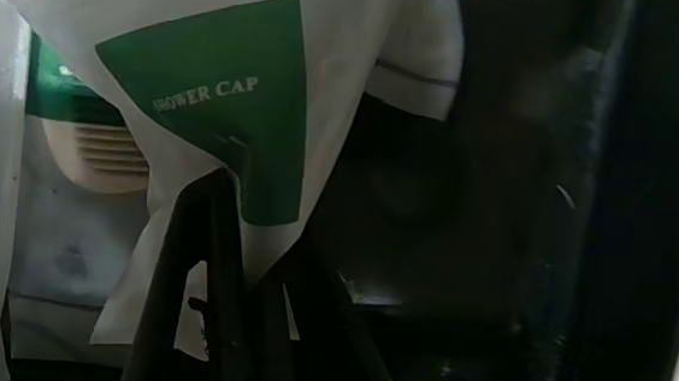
[request] Give the depth of the spot at (482, 284) relative to the camera.
[reply] 17.5 cm
[request] Estimate how far from the lens the spot at (415, 130) is.
[reply] 16.4 cm
[request] Give the depth of the spot at (59, 230) relative to the camera.
[reply] 16.4 cm
